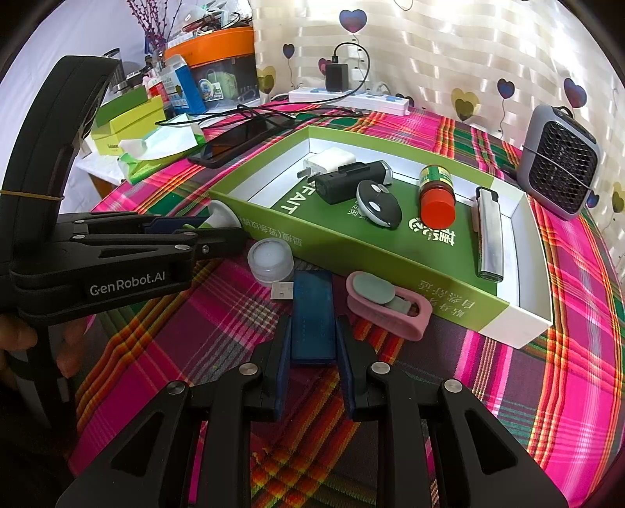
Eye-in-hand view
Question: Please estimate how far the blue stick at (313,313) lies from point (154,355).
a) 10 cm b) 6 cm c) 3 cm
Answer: a

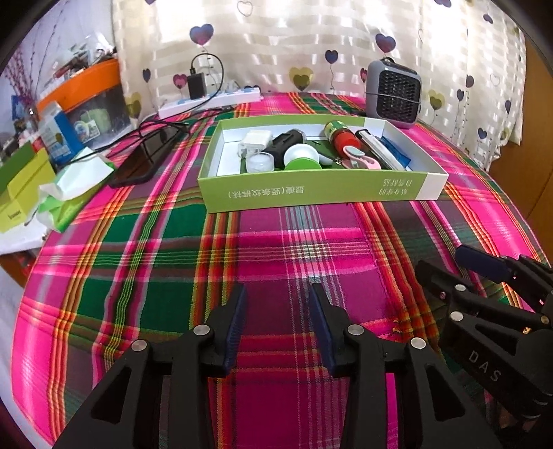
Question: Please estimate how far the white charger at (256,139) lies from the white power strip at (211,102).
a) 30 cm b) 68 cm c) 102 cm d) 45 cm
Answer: a

